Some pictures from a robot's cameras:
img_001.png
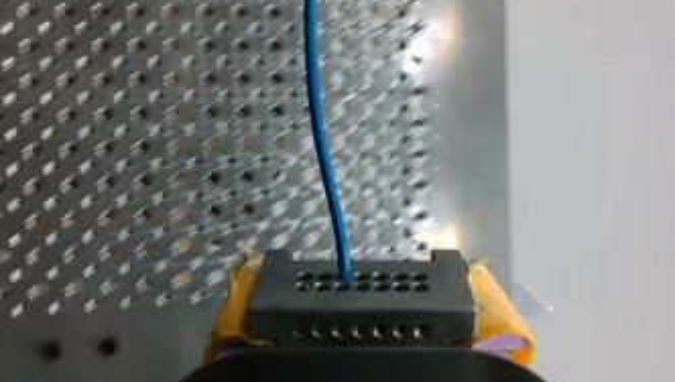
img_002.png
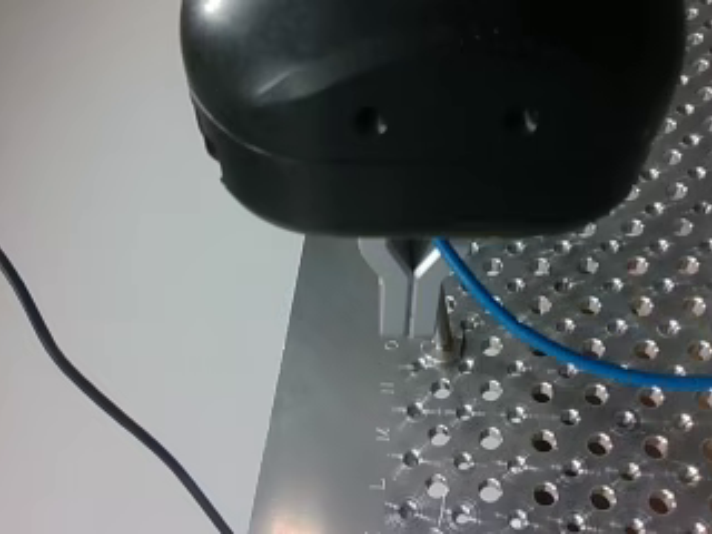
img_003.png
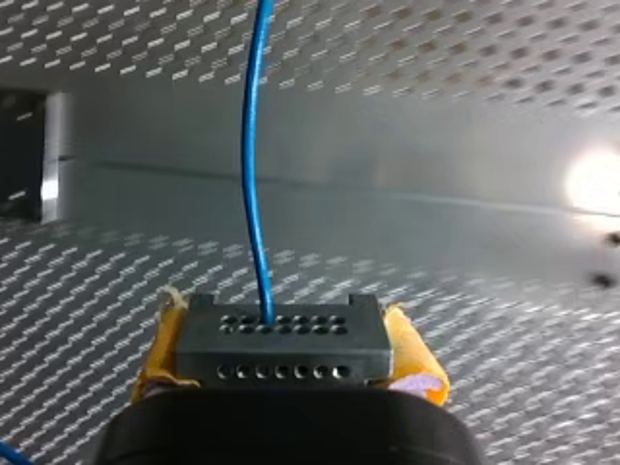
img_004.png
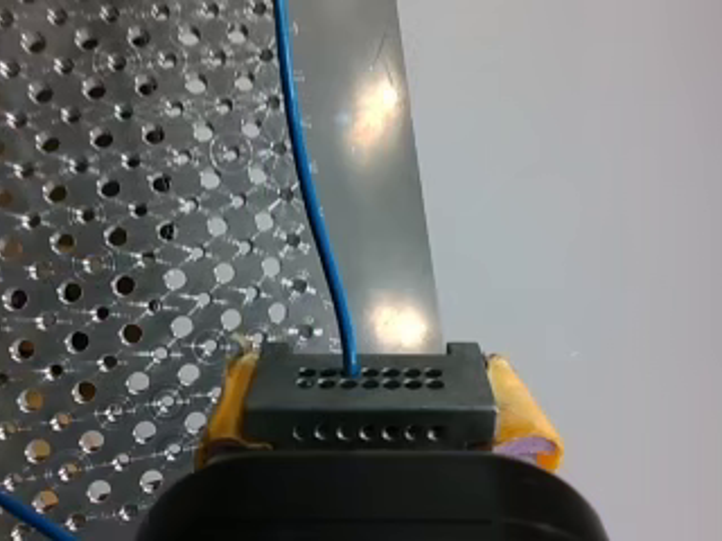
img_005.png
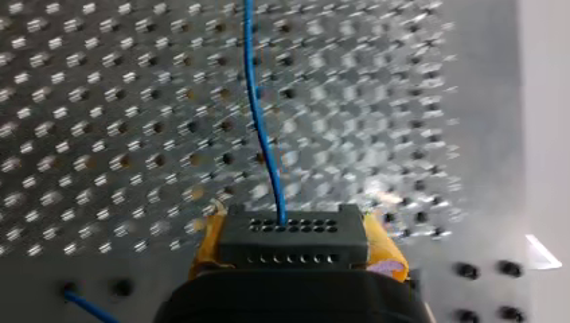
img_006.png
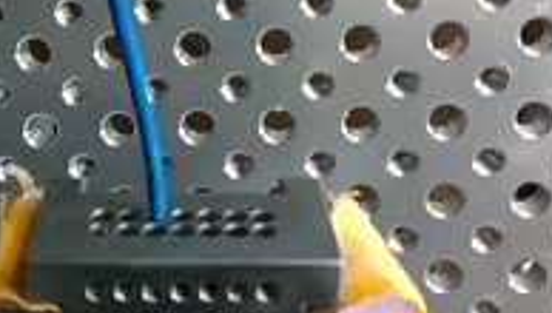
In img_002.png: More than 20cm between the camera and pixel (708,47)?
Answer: yes
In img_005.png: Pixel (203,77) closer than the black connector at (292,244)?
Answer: no
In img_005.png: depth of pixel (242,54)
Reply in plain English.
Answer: From where the picture was taken, pixel (242,54) is about 24cm away.
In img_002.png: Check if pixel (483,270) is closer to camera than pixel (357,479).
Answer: no
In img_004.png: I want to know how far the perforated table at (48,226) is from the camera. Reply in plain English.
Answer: The perforated table at (48,226) is at a depth of 27cm.
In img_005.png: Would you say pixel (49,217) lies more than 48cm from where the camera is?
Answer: no
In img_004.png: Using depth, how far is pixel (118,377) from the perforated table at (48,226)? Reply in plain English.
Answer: Going straight from pixel (118,377) to the perforated table at (48,226) covers 7cm.
